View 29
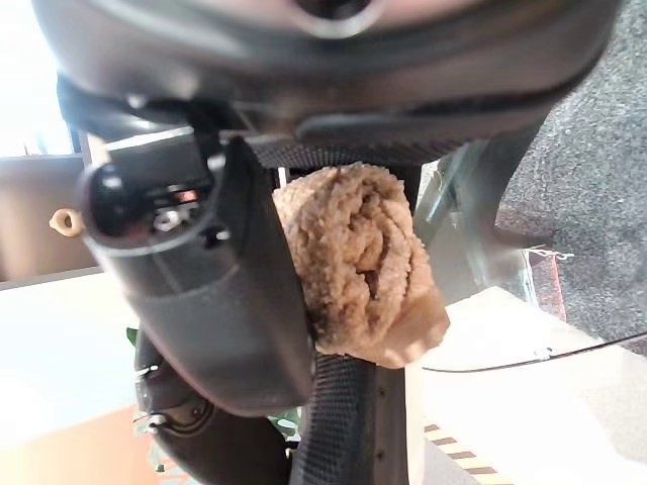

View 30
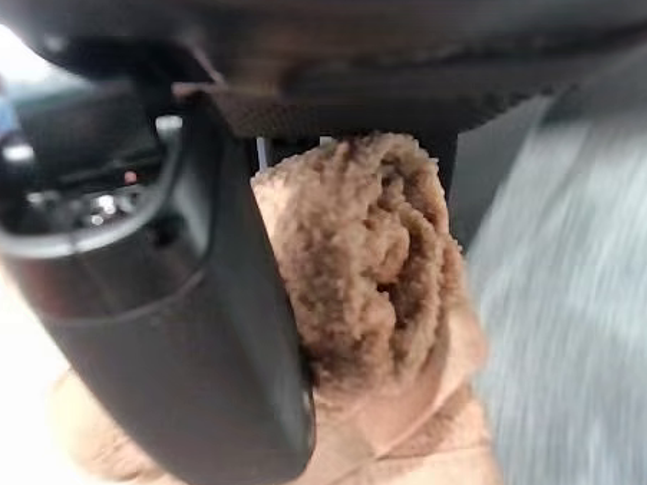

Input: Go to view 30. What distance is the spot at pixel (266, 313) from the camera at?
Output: 2.8 in
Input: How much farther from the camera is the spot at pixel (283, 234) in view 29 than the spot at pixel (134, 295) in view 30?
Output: 0.8 in
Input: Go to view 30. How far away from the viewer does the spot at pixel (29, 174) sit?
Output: 2.2 in
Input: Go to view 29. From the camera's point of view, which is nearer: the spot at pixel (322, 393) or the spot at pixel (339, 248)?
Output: The spot at pixel (339, 248)
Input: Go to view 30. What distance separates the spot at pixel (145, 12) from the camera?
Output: 1.9 in
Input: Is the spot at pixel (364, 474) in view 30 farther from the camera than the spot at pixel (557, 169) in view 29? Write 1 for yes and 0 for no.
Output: 0
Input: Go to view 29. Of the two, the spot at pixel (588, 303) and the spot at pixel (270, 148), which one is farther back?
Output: The spot at pixel (588, 303)
